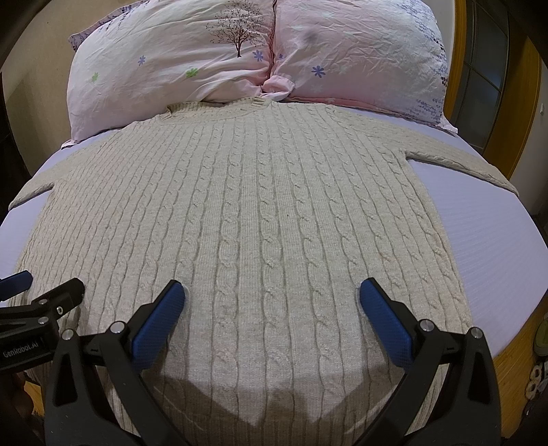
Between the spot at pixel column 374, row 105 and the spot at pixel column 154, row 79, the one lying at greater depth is the spot at pixel column 374, row 105.
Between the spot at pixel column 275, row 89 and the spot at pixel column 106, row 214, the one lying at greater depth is the spot at pixel column 275, row 89.
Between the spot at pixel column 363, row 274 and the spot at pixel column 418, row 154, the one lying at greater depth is the spot at pixel column 418, row 154.
